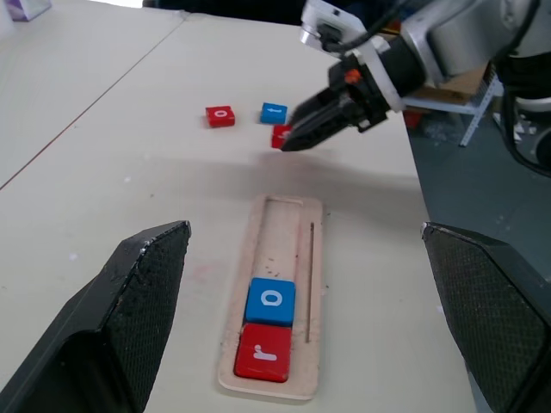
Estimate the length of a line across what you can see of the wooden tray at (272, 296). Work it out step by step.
Physical size ≈ 6.1 cm
Endpoints: (232, 293), (322, 300)
Size in pixels = sqrt((322 - 232)^2 + (300 - 293)^2) = 90 px
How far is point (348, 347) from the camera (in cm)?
21.2
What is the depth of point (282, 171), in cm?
33.0
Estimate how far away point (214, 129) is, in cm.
37.0
